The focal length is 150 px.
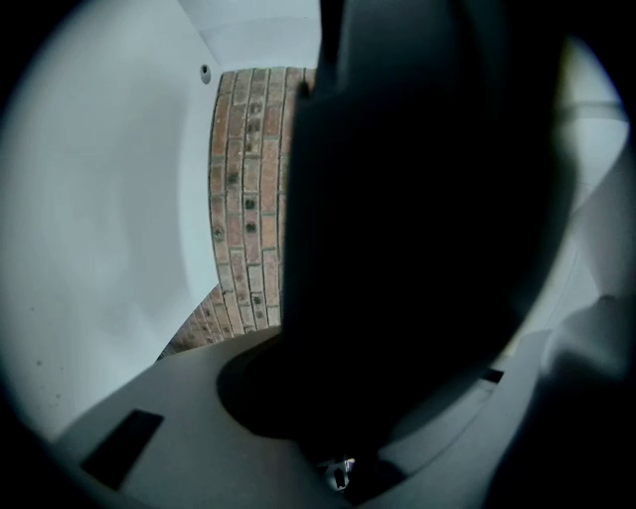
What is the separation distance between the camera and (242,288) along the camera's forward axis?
65.2cm

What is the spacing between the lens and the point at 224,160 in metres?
0.445

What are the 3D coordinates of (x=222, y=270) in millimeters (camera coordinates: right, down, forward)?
(-449, 73, 598)

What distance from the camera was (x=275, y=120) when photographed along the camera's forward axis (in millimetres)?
428

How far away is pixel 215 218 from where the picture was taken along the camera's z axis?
0.516 meters

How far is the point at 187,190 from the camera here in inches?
14.07

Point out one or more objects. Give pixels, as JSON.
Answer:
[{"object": "keyboard", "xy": [418, 230]}, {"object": "desk", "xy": [100, 219]}]

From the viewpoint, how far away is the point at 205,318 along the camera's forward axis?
26.51 inches

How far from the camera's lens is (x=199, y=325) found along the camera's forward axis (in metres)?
0.682

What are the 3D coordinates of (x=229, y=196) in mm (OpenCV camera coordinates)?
(-358, -223, 502)

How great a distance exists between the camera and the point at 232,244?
0.566 m
